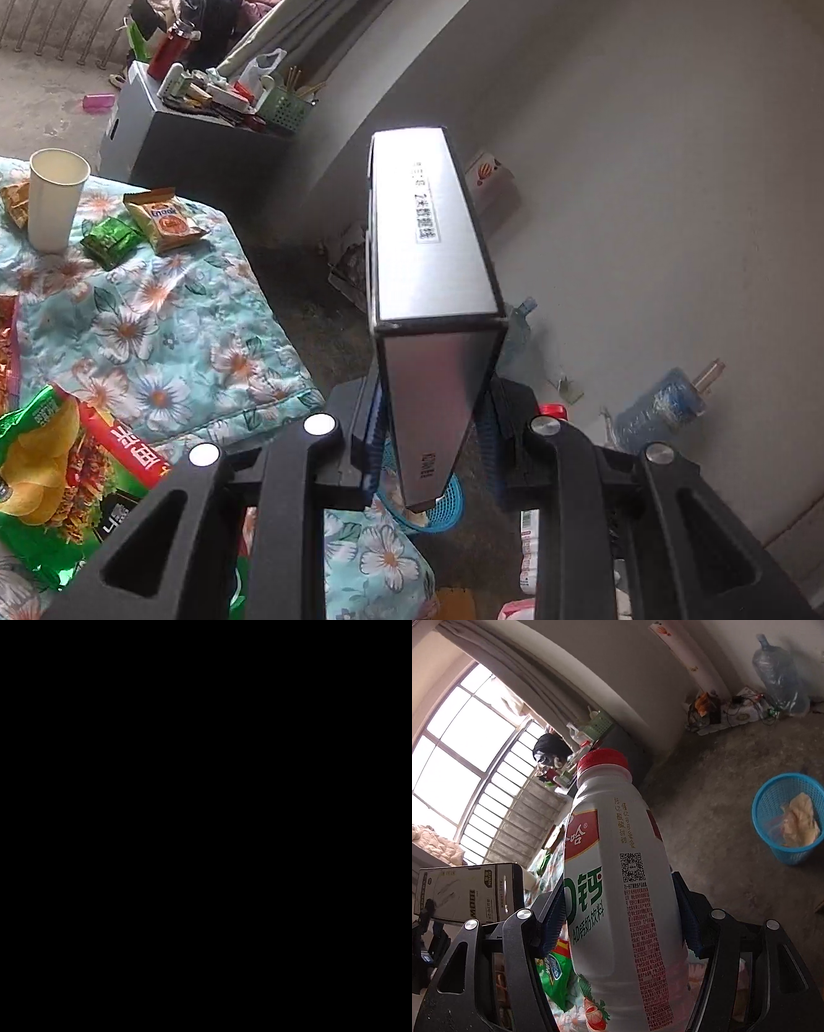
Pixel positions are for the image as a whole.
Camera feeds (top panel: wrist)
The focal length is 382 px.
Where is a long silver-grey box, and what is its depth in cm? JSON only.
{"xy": [428, 268], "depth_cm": 7.4}
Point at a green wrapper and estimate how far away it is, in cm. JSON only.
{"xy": [111, 240], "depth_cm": 30.5}
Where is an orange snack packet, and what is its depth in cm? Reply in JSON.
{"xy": [164, 218], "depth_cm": 39.3}
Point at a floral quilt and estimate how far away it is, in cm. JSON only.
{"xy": [164, 317], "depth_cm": 31.3}
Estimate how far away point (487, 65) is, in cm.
136.0
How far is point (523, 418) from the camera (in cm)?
8.4
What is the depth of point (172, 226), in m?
0.40
